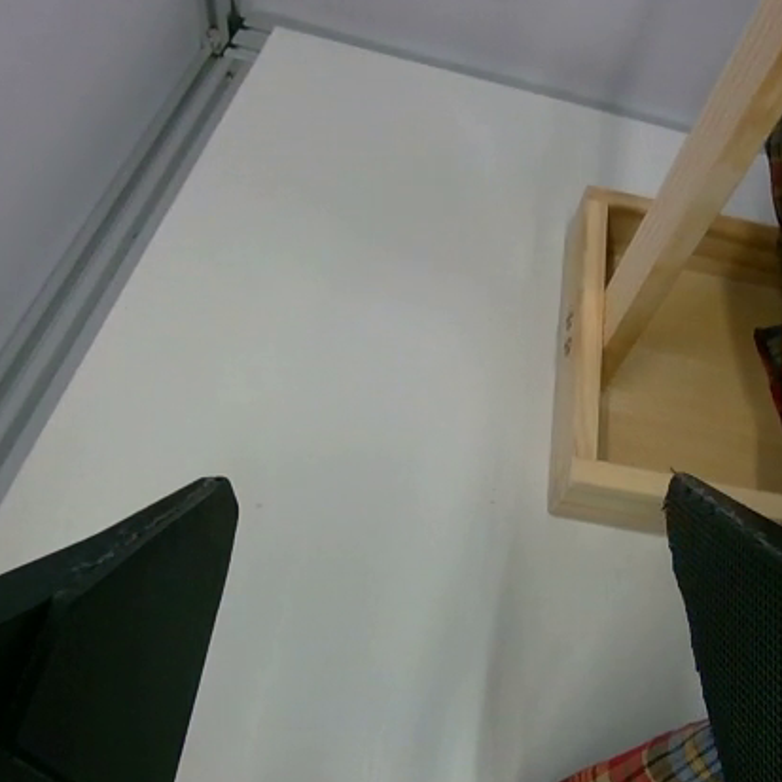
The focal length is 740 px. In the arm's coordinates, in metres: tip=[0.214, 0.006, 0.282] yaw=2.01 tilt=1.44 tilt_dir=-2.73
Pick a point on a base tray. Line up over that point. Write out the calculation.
Base tray: at (580, 419)
Where the gripper would land: (366, 720)
Error right in the picture ~ 0.110 m
Error up in the picture ~ 0.155 m
Picture right, in the arm's axes = (cos(yaw), sin(yaw)) = (cos(2.01), sin(2.01)) = (-0.425, 0.905)
Picture up, in the arm's axes = (-sin(yaw), cos(yaw)) = (-0.905, -0.425)
Move = error right * picture right + error up * picture up = 0.110 * (-0.425, 0.905) + 0.155 * (-0.905, -0.425) = (-0.187, 0.034) m
Goal = tip + move = (0.214, 0.006) + (-0.187, 0.034) = (0.027, 0.040) m
Length of the move = sqrt((-0.187)**2 + 0.034**2) = 0.190 m
Lined up already (within 0.02 m)? 0.190 >= 0.02, so no
